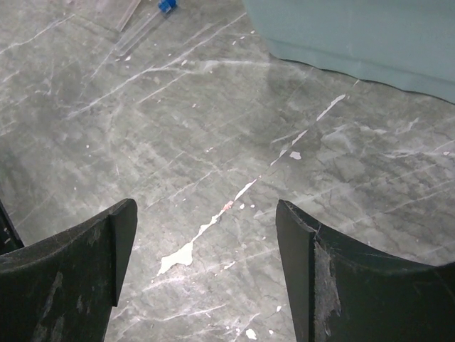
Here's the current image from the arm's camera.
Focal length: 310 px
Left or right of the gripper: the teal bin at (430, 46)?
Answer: right
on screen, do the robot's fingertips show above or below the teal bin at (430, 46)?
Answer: below
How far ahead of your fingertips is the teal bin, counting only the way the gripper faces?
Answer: 7.9 centimeters
